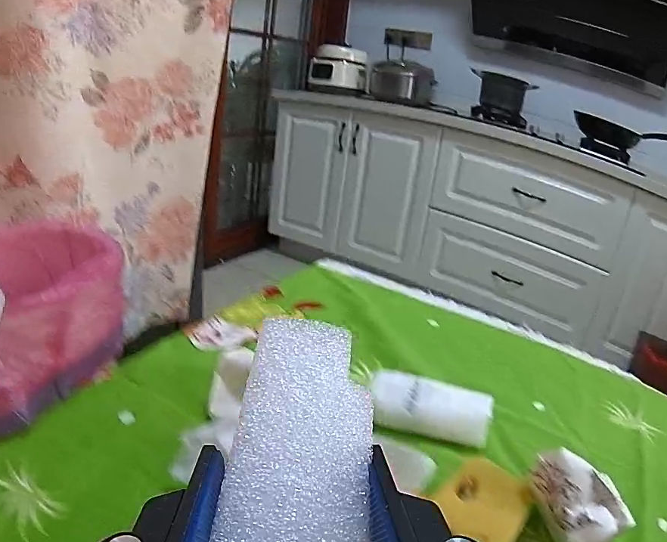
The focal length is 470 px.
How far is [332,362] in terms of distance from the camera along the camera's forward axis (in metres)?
0.125

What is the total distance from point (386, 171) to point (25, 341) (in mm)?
1687

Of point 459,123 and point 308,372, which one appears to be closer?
point 308,372

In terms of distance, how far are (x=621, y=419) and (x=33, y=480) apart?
48.8cm

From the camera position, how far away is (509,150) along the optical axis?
5.118 feet

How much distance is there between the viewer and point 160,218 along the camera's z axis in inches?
28.30

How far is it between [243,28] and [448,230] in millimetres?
1314

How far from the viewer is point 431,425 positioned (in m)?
0.314

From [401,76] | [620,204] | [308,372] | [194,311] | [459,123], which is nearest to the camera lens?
[308,372]

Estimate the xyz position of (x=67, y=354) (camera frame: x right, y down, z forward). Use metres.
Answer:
(-0.197, 0.057, 0.302)

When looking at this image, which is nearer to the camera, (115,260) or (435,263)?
(115,260)

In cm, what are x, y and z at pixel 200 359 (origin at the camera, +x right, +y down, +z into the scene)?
(-11.1, 7.3, 37.4)

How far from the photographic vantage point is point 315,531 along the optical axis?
0.298ft

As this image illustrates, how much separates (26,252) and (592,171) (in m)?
1.606

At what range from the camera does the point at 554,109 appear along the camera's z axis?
187.1 centimetres

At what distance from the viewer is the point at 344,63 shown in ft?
6.472

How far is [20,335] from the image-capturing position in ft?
0.857

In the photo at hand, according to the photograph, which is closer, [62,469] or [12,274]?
[62,469]

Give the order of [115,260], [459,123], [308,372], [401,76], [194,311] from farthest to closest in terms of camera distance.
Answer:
[401,76]
[459,123]
[194,311]
[115,260]
[308,372]

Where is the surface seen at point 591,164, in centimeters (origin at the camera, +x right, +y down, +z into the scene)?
(87.6, -39.1, 139.0)

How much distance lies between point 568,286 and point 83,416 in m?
1.638

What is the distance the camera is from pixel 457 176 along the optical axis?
1.691 m

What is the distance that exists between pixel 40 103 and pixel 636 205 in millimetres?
1644
